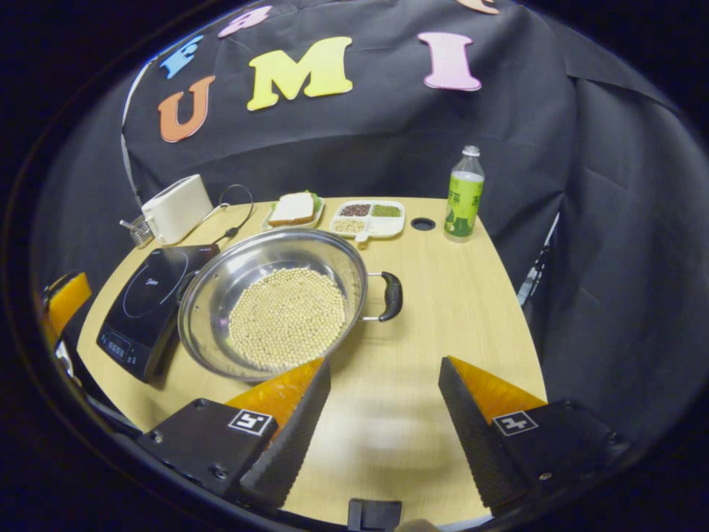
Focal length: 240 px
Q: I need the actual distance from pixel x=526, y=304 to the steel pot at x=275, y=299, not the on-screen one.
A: roughly 107.7 centimetres
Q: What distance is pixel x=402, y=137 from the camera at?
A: roughly 61.4 centimetres
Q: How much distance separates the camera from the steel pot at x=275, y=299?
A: roughly 36.0 centimetres
